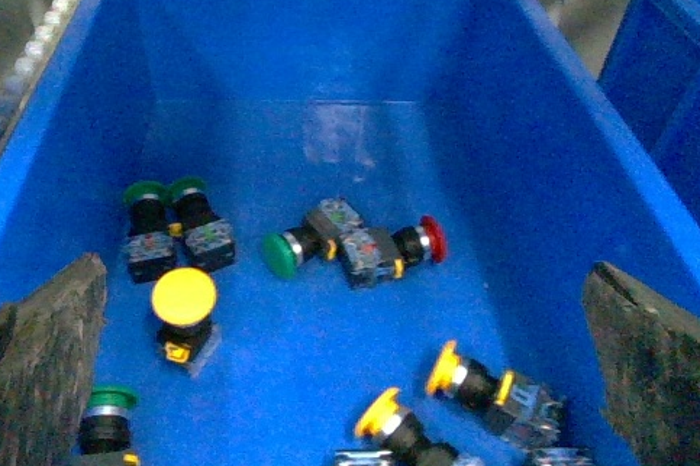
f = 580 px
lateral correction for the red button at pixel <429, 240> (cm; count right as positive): 10.7
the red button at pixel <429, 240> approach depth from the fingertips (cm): 28.1
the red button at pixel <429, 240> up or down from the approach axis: down
